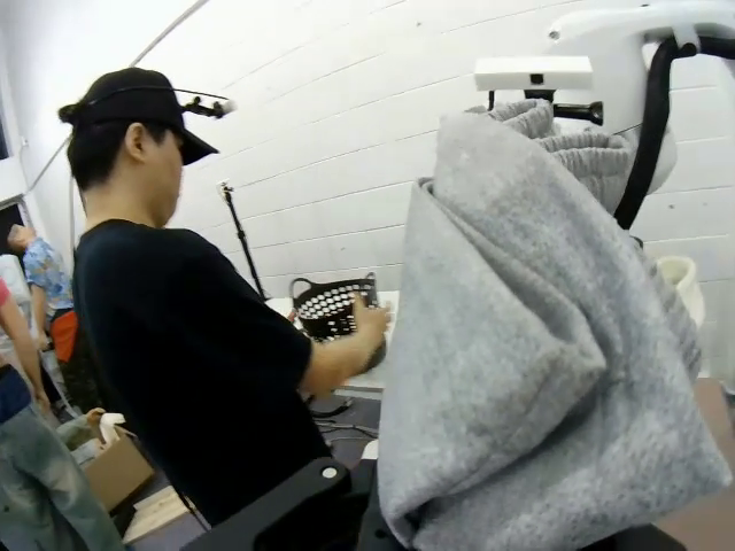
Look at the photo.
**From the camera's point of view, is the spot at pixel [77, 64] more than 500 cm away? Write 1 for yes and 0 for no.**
0

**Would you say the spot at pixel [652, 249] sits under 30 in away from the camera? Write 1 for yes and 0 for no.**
0

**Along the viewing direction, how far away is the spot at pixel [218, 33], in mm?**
Approximately 1859 mm.

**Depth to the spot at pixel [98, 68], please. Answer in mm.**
Looks like 2415 mm.

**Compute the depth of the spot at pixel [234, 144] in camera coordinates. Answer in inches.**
The depth is 84.6 in.

